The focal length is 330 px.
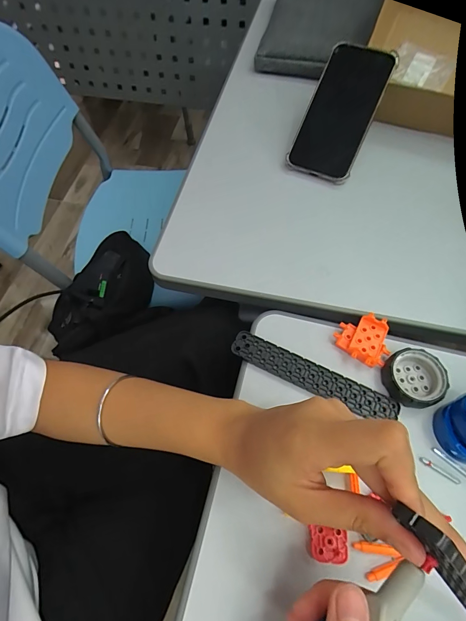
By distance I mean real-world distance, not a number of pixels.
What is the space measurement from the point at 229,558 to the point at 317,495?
4.26 inches

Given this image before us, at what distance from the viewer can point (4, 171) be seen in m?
0.56

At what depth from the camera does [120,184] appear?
885 millimetres

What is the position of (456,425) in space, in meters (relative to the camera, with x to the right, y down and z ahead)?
(0.177, 0.091, 0.260)

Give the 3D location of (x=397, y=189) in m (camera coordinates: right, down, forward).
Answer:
(0.214, -0.157, 0.428)

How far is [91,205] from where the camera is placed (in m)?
0.94

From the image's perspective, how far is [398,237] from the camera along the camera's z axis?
1.612ft

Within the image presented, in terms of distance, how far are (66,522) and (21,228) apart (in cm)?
44.4

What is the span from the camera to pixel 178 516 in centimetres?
36.6

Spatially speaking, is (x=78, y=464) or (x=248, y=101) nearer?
(x=78, y=464)

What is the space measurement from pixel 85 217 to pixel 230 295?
2.671ft

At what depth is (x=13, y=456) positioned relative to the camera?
35.2 cm

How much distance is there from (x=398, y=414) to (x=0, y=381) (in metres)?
0.33

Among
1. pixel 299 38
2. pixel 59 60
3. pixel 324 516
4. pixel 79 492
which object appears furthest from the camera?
pixel 59 60

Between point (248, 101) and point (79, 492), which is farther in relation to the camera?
point (248, 101)

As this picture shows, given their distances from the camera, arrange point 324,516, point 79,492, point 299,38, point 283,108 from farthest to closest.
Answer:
point 283,108, point 299,38, point 79,492, point 324,516

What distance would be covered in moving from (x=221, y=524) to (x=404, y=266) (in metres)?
0.46

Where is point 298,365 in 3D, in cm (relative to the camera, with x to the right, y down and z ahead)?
(5.9, 4.9, 29.5)

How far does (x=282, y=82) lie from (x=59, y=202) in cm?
104.8

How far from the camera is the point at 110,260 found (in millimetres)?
660

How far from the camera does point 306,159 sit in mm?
403

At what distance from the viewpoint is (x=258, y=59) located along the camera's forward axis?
20.88 inches
